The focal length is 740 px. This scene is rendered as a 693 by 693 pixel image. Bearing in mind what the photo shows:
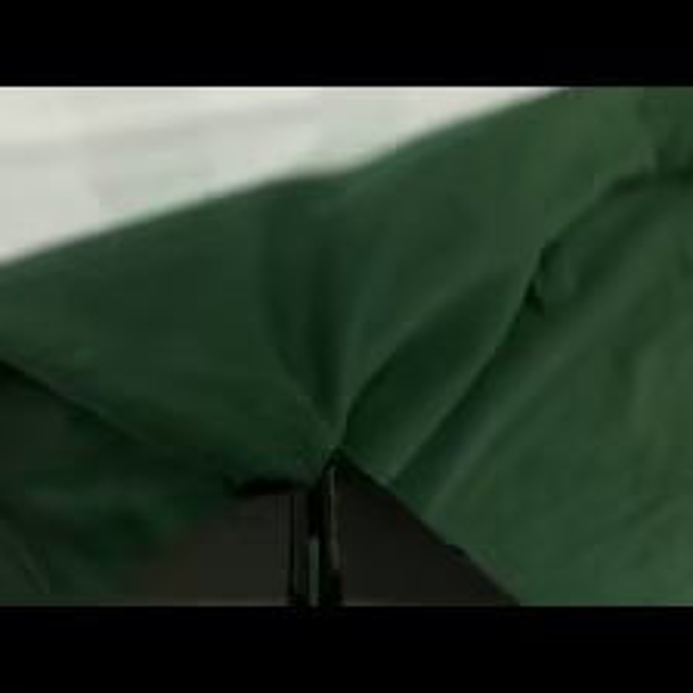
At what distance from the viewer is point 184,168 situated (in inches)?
9.00

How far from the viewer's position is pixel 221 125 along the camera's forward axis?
232 mm

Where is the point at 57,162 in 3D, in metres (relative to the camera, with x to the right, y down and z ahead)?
(-0.074, -0.055, 0.208)

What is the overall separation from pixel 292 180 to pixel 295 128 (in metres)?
0.017

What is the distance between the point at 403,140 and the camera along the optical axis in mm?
271

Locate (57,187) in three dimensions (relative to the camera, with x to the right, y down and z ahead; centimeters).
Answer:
(-7.4, -4.8, 20.8)

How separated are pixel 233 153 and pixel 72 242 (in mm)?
58

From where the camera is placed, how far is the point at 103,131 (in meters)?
0.214

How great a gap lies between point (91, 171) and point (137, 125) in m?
0.020

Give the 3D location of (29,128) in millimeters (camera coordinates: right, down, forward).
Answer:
(-80, -63, 203)

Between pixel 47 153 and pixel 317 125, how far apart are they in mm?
89

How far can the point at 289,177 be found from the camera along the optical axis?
9.76 inches

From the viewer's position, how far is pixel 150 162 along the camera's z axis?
222 millimetres

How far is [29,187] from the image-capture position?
0.671 feet

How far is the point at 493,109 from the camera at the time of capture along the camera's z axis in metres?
0.289

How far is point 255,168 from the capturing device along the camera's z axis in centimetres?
24.1
